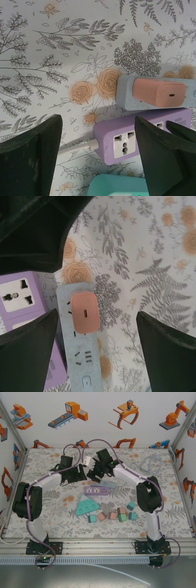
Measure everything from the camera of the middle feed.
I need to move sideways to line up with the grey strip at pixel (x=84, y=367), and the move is 0.018 m left.
